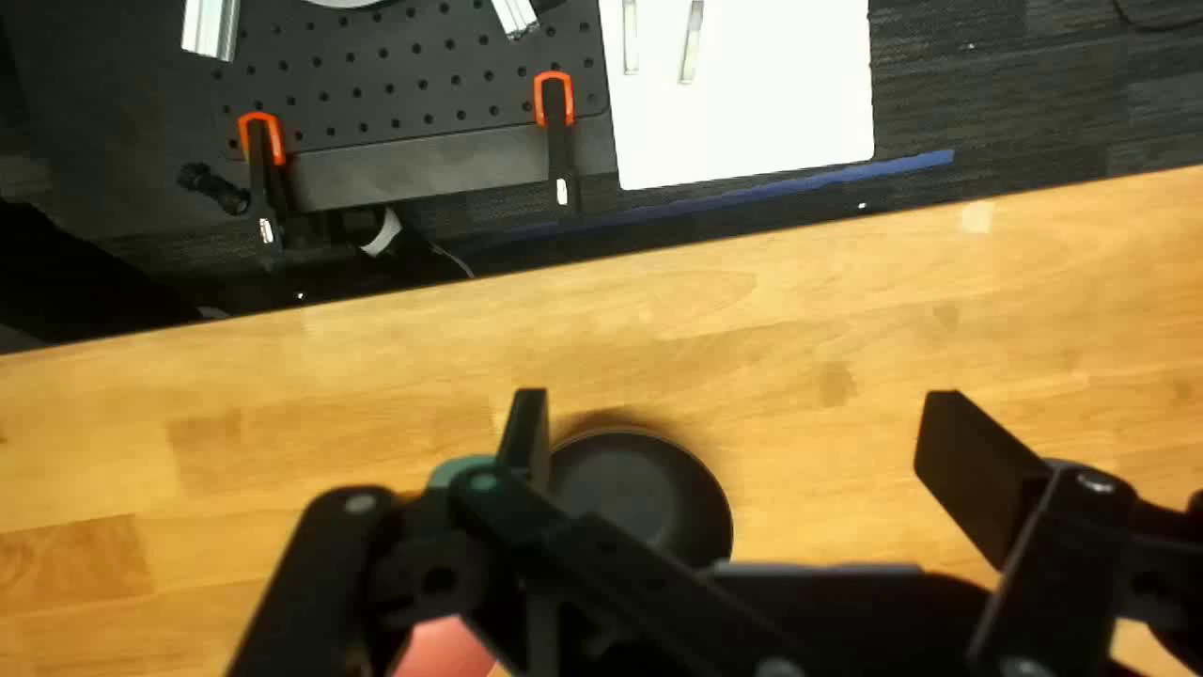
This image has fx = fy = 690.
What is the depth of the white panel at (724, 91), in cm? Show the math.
Real size ≈ 20.0 cm
Edge pixels: (610, 95), (871, 86)
Apparent size = √((871 − 610)² + (95 − 86)²) = 261 px
Depth = focal length × real size ÷ apparent size = 690 × 20.0 ÷ 261 = 52.9 cm
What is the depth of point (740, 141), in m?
0.54
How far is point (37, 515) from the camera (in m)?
0.59
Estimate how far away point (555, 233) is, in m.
1.46
